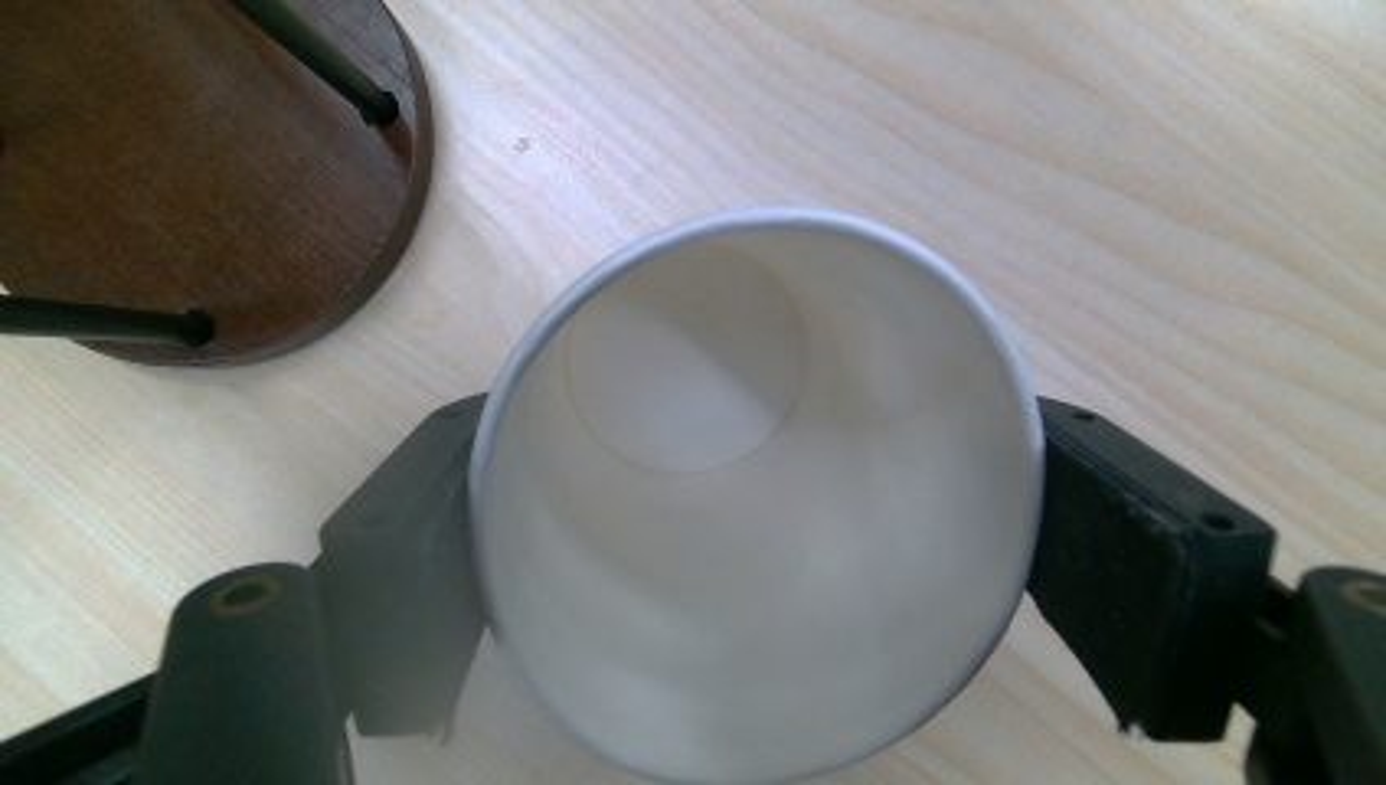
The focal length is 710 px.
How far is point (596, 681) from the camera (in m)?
0.085
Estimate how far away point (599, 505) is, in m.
0.126
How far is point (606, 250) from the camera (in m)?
0.168
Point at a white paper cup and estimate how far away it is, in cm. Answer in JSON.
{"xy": [756, 456], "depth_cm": 15.1}
